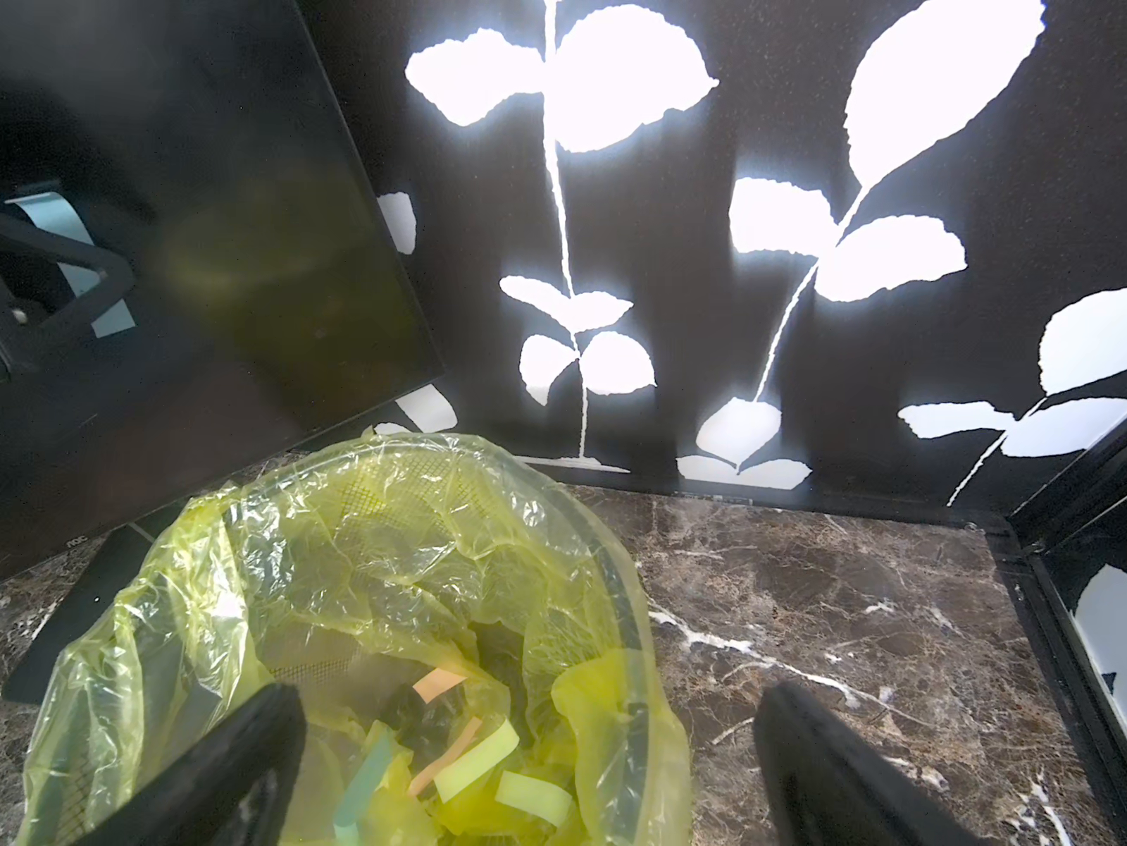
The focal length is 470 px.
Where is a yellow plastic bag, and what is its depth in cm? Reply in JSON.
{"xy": [405, 556], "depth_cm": 32.0}
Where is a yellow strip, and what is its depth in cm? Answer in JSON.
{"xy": [484, 756], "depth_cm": 35.8}
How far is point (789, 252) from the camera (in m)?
0.362
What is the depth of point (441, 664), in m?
0.348
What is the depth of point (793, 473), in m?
0.530
